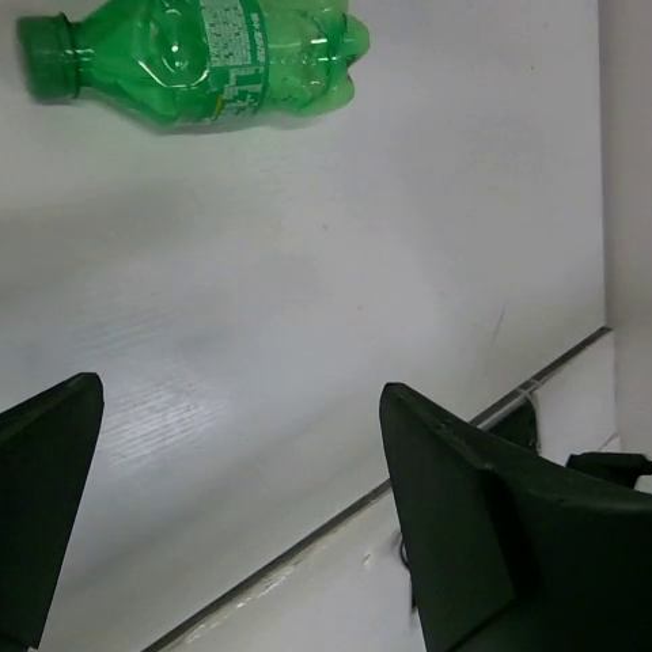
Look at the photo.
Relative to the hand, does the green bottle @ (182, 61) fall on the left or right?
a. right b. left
b. left
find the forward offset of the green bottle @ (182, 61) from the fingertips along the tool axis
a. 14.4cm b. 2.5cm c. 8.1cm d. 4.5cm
a. 14.4cm
